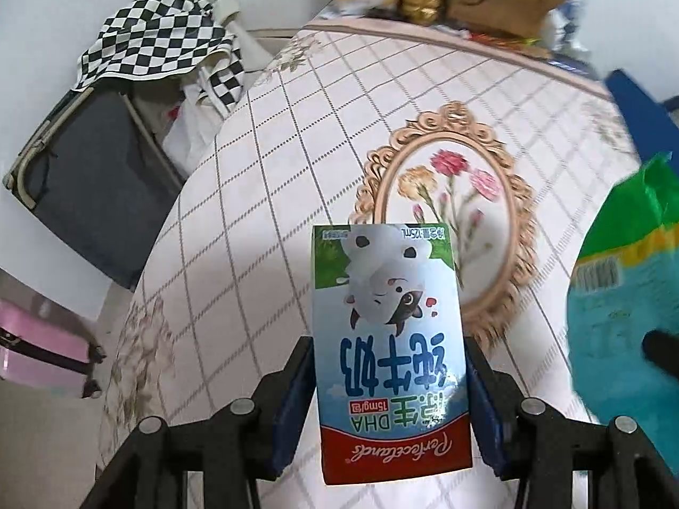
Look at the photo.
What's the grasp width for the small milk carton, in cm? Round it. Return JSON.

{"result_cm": 5}

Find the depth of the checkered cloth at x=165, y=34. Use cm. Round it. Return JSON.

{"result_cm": 61}

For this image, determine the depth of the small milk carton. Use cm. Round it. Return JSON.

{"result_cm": 10}

